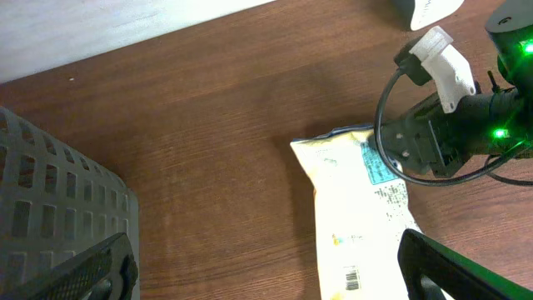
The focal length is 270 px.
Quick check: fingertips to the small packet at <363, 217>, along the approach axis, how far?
Along where the gripper points, the separation between its tips and the small packet at <363, 217> is 0.174 metres.
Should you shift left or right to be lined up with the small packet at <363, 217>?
Measured against the claw, the small packet at <363, 217> lies right.
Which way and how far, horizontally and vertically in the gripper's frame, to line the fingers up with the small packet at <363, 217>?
To center the small packet at <363, 217> on the tool axis, the gripper moves 0.111 metres right and 0.134 metres down.
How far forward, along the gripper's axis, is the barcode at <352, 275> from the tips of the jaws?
The along-axis distance from the fingertips to the barcode at <352, 275> works out to 0.142 metres.
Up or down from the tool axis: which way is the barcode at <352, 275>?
For pointing at the barcode at <352, 275>, the required vertical shift in the tool frame is down.
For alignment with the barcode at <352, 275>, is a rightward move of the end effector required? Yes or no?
yes
